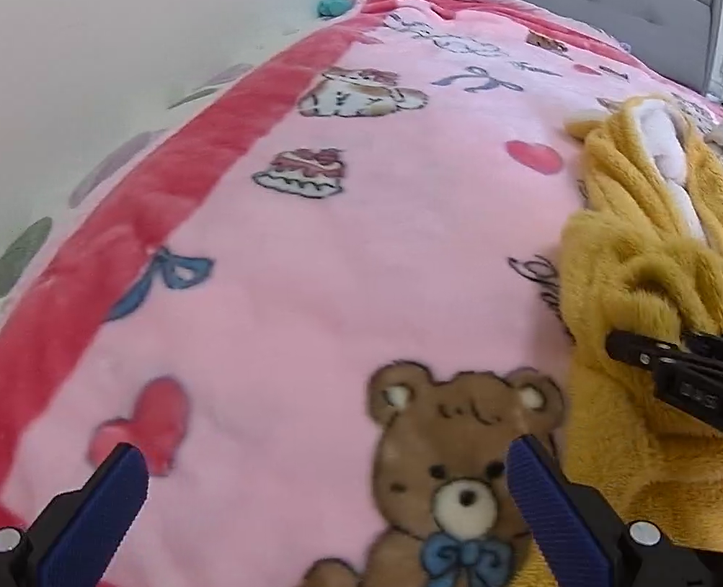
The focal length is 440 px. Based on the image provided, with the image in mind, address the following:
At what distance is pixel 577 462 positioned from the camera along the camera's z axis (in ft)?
0.756

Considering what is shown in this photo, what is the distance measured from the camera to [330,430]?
0.907 ft

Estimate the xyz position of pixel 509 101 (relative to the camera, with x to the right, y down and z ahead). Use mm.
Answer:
(255, -331, 684)

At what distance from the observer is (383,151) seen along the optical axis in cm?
50.9

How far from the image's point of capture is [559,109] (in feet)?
2.254

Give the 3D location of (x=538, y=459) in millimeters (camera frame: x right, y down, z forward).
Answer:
(42, 38, 94)

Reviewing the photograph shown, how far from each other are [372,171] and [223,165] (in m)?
0.168

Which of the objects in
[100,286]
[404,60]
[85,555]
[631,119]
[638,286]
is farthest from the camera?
[404,60]

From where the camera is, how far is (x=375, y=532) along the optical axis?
0.757 ft

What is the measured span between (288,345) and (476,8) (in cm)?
136.8

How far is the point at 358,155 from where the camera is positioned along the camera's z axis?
0.499m

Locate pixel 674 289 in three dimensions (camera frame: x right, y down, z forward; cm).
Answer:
(21.4, -0.8, 25.0)

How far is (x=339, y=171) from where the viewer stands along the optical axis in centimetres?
47.2

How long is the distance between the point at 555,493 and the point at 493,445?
0.662ft

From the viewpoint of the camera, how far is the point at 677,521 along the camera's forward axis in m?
0.202

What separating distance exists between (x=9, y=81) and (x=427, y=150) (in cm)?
55.1

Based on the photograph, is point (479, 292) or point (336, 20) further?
point (336, 20)

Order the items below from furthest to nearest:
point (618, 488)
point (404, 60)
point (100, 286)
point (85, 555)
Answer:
point (404, 60), point (100, 286), point (618, 488), point (85, 555)

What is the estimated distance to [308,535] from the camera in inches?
8.97

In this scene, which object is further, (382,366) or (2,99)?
(2,99)

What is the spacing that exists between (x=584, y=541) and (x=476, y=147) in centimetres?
53.2

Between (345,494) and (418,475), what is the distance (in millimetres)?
47
